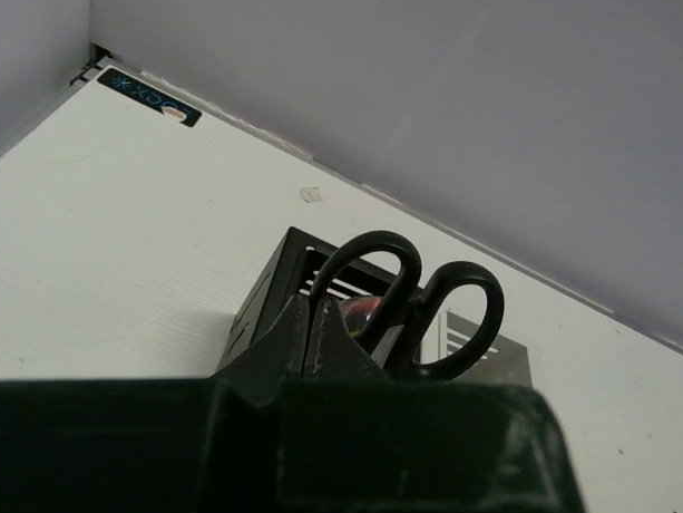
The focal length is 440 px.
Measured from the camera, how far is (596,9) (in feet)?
1.36

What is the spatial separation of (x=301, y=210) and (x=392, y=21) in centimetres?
21.9

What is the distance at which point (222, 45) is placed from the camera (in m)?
0.49

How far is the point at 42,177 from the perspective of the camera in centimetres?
37.4

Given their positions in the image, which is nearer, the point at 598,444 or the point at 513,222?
the point at 598,444

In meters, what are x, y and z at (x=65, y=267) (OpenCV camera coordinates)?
(-0.220, 0.008, 0.340)

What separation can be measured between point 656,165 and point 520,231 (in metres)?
0.17

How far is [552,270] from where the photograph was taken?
672mm

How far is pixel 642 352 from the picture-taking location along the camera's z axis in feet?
2.15

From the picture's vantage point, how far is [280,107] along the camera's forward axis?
54.2 cm

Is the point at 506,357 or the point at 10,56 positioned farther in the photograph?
the point at 10,56

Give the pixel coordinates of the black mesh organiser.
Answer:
(263, 309)

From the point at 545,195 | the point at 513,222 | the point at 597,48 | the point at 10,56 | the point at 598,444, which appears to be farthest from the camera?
the point at 513,222

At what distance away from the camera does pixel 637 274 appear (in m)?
0.65

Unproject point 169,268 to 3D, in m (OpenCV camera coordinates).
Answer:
(-0.151, 0.010, 0.381)

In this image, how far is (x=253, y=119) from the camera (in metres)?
0.56

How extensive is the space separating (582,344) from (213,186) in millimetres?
520

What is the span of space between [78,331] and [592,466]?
0.52m
